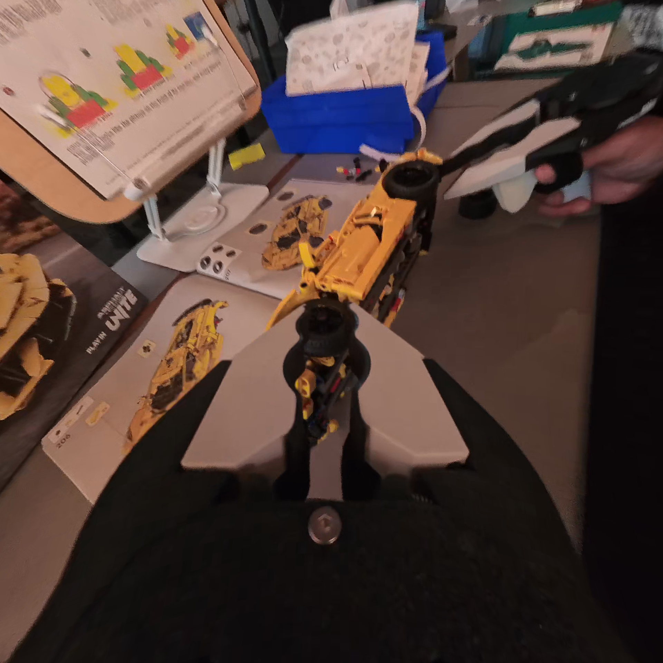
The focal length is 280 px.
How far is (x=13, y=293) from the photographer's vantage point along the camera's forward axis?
280mm

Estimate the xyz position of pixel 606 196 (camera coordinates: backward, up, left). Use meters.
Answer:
(-0.271, 0.131, -0.268)

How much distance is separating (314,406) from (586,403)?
0.712ft

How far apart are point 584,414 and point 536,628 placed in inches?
9.70

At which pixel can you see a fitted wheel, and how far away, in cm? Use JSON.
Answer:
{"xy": [323, 330], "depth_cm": 15.9}

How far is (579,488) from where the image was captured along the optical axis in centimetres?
19.4

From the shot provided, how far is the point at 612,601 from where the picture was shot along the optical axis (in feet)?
0.502

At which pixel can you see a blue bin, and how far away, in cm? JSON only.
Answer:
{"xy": [340, 115], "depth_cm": 47.0}

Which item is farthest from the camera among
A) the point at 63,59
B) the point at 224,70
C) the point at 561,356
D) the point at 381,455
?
the point at 224,70

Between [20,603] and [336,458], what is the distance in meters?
0.286

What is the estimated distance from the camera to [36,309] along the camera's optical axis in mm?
296

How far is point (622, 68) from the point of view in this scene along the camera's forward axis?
212mm

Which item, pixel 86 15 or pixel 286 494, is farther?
pixel 86 15

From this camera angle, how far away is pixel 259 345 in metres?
0.101

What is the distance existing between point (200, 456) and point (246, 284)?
1.049ft

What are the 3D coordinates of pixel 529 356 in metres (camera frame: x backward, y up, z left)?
(-0.250, -0.023, -0.178)

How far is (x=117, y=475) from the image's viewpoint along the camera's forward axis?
61 millimetres

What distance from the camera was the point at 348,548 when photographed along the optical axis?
47 millimetres

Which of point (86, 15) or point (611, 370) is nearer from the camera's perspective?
point (611, 370)
